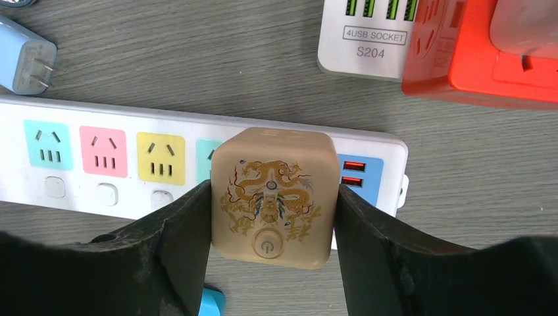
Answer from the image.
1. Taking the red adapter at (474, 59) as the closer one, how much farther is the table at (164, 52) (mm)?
105 mm
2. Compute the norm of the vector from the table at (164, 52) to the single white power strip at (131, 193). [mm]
103 mm
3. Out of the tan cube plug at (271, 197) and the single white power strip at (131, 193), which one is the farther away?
the single white power strip
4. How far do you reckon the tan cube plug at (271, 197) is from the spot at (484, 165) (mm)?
161 mm
